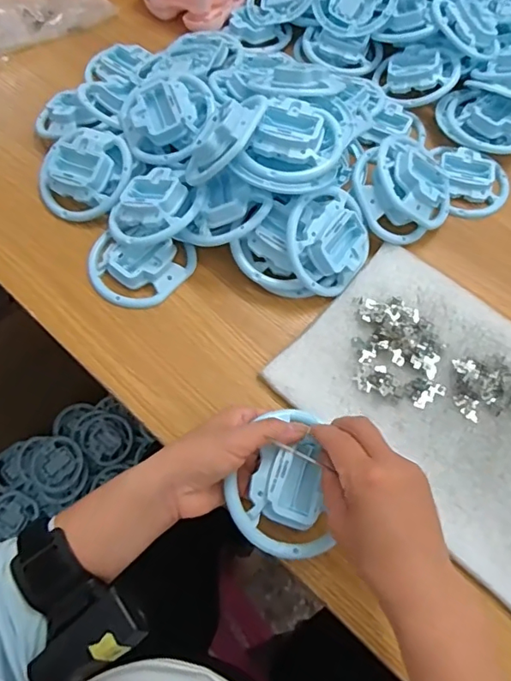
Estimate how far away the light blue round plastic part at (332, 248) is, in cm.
47.7
